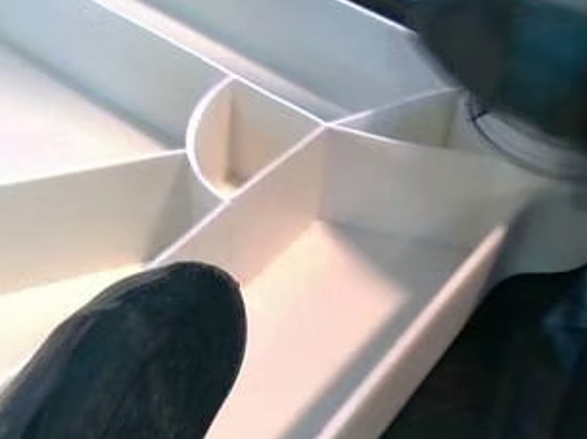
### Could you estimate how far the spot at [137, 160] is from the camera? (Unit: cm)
17.2cm

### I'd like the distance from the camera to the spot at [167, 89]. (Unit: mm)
211mm

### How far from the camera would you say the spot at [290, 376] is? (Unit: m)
0.165m

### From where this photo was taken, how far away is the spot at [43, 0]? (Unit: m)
0.223m

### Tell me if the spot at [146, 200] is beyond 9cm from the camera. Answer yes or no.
yes

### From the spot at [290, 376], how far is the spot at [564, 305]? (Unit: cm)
7.5cm

